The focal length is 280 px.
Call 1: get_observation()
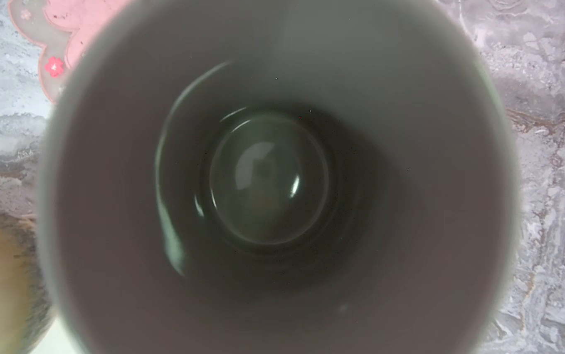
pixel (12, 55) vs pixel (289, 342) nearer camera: pixel (289, 342)
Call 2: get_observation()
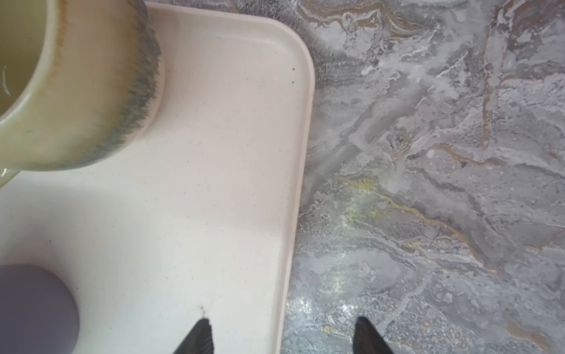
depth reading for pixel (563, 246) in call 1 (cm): 24.2
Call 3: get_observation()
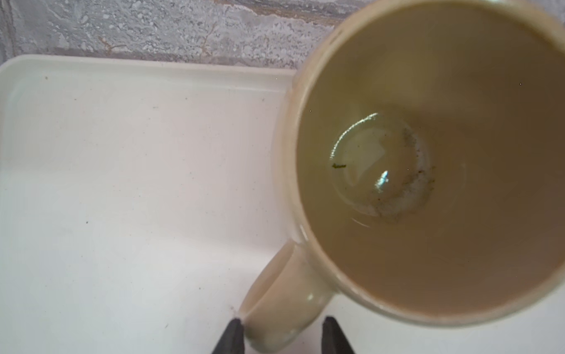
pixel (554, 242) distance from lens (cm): 7.5
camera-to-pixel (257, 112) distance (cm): 17.0
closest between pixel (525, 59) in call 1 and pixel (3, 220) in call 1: pixel (3, 220) in call 1
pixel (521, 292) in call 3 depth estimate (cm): 7.4
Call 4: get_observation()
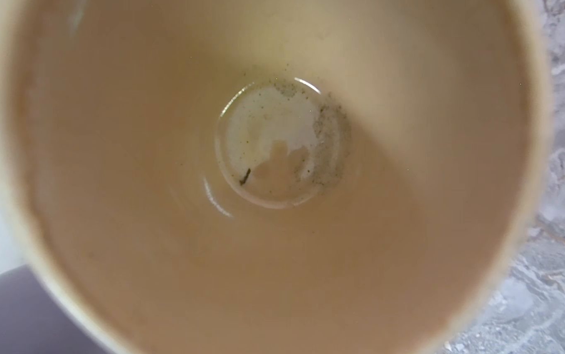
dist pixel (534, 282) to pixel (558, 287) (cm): 1.6
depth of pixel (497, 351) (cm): 16.9
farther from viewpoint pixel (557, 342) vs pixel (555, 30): pixel (557, 342)
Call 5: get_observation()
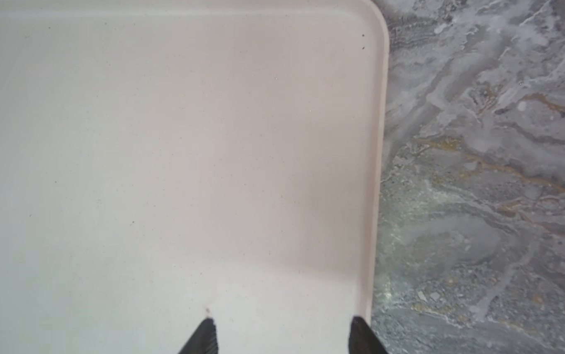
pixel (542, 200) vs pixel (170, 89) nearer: pixel (542, 200)
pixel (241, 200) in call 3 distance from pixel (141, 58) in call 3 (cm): 10.9
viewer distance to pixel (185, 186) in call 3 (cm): 17.5
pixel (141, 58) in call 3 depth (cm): 18.2
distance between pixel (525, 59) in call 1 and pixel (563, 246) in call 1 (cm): 15.6
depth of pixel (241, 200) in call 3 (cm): 17.1
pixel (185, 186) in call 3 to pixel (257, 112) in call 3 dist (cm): 6.2
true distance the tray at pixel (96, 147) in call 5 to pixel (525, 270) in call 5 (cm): 28.4
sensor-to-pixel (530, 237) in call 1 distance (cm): 24.1
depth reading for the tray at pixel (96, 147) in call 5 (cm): 20.2
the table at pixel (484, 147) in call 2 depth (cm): 17.6
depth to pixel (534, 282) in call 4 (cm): 16.2
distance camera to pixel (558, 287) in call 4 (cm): 16.3
